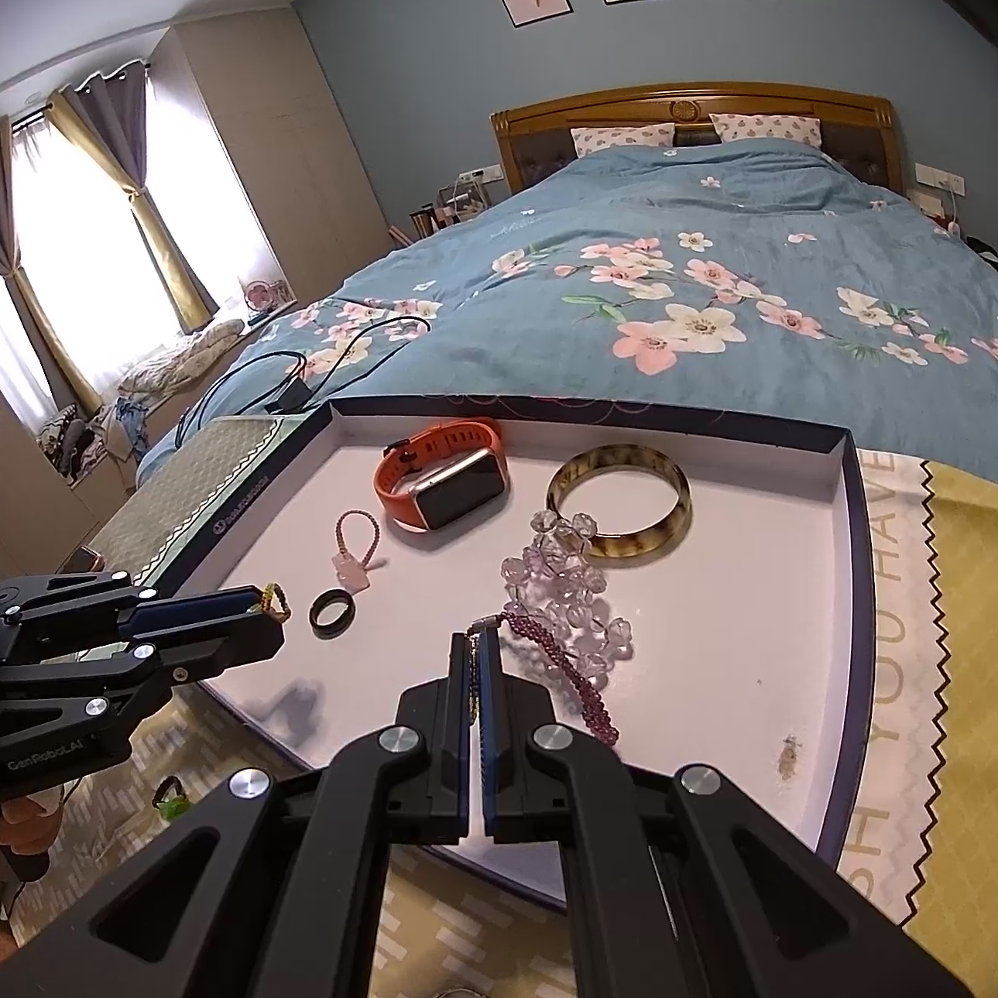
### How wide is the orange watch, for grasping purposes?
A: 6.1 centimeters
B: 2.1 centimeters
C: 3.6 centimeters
A

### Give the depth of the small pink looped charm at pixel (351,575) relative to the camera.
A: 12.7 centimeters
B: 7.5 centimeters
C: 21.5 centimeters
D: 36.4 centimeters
C

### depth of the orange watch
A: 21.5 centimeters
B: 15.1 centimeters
A

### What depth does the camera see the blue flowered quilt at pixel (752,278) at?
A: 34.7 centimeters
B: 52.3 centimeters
B

